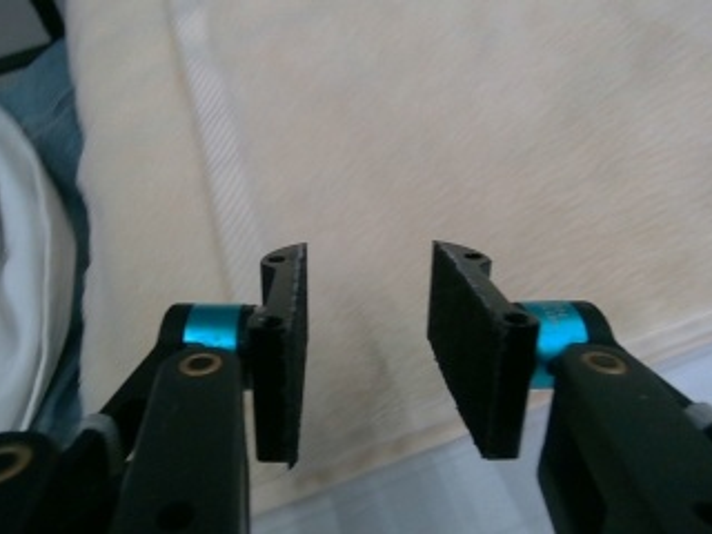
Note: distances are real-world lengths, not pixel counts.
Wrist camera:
### For the log: distance between pixel <94, 216> and pixel <390, 121>?
12.1 cm

### Straight-line distance, pixel <312, 330> to pixel <624, 486>?
10.6 cm

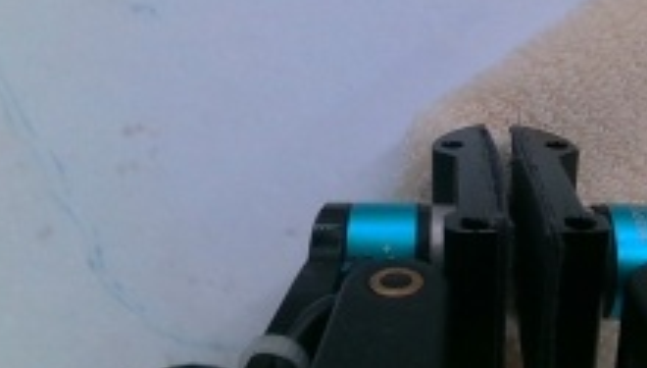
### For the log: distance between pixel <560, 119> and pixel <213, 360>?
7.4 cm

### Straight-line distance, pixel <269, 13> to pixel <580, 110>?
7.9 cm

